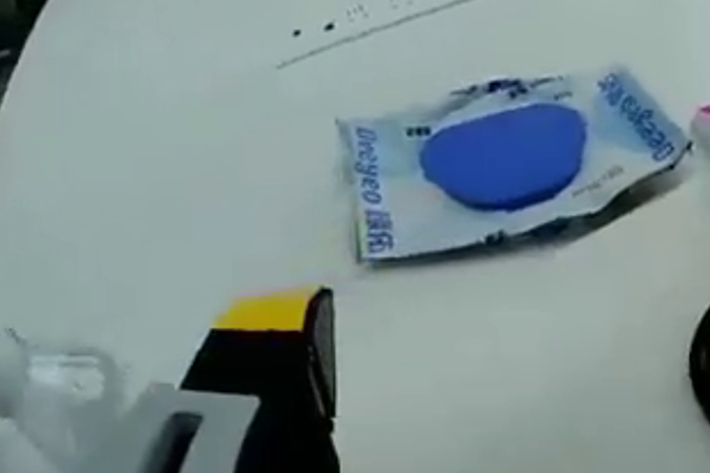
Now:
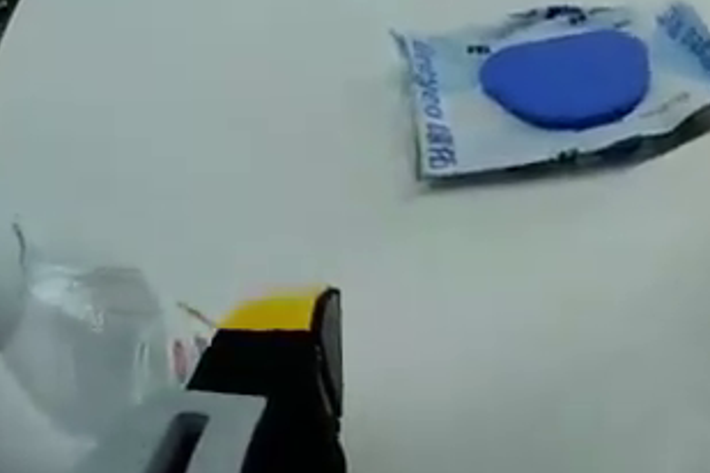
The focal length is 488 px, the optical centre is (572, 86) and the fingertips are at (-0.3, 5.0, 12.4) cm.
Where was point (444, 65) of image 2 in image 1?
[385, 150]
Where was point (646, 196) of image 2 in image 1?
[577, 275]
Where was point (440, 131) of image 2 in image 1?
[378, 217]
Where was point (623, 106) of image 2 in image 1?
[556, 184]
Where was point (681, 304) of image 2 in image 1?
[608, 382]
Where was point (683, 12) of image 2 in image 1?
[623, 79]
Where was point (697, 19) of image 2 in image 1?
[636, 86]
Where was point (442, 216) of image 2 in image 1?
[381, 300]
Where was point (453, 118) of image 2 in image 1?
[392, 203]
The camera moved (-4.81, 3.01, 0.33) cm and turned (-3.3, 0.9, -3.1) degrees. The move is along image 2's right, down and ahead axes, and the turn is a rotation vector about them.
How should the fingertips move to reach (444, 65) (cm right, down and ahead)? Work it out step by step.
Same point in image 1: (385, 150)
Lens distortion: too large to triangulate
Depth ≈ 29.5 cm
Right of the camera ≈ -7.9 cm
Down from the camera ≈ -1.3 cm
Offset = (right, down, depth) - fingertips = (-7.9, -1.3, 29.5) - (-0.3, 5.0, 12.4) = (-7.6, -6.3, 17.1) cm
Between the fingers? no
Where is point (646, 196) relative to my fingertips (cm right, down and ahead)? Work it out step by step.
Same point in image 1: (577, 275)
Lens distortion: small
Without the rotation = (577, 275) rotated by (3.3, -0.9, 3.1) degrees = (560, 243)
Parallax in x = 560 - 646 = -86 px
Pixels from centre = 560 - 572 = -12 px
Depth = (focal length · move right - pixels from centre · move ahead) / parallax = (488 · (-4.81) - (-12) · 0.33) / (-86) = (-2347.28 - (-3.96)) / (-86) = -2343.32 / (-86) = 27.2 cm
Right of the camera ≈ 4.3 cm
Down from the camera ≈ 6.3 cm
Offset = (right, down, depth) - fingertips = (4.3, 6.3, 27.2) - (-0.3, 5.0, 12.4) = (4.6, 1.3, 14.8) cm
Between the fingers? no
